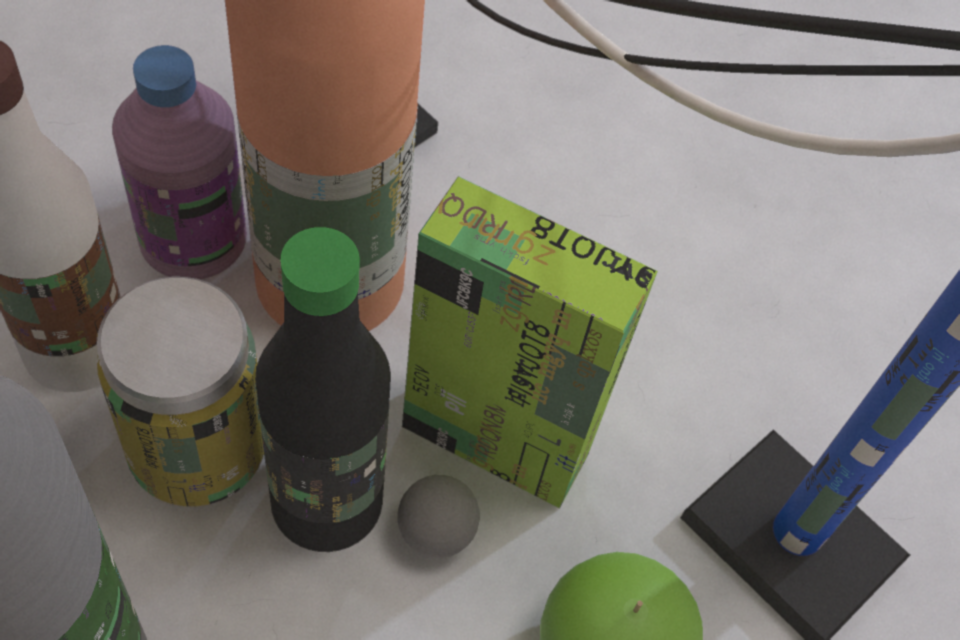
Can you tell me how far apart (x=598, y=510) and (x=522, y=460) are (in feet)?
0.19

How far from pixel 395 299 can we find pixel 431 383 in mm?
102

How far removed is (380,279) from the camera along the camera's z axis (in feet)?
2.31

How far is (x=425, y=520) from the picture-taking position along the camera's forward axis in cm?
64.6

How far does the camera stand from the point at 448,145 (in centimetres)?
82.1

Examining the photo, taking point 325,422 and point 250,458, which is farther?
point 250,458

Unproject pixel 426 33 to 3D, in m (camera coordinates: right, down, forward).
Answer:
(-0.036, -0.194, 0.869)

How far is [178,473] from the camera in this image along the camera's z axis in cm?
63.8

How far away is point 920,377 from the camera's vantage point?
1.707 ft

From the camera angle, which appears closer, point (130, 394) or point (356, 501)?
point (130, 394)

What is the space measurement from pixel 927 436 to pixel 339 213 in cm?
36.5

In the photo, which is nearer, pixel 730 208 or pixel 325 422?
pixel 325 422

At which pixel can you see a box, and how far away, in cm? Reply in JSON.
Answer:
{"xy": [516, 338], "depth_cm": 58.2}

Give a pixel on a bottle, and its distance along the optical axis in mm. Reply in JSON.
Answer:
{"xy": [323, 399], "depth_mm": 542}

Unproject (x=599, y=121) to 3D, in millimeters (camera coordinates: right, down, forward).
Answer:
(78, -130, 843)

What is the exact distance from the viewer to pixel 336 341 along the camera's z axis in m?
0.52

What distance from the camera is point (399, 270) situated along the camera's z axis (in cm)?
72.4

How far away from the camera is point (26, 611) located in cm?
44.7

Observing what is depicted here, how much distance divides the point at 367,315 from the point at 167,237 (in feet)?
0.39
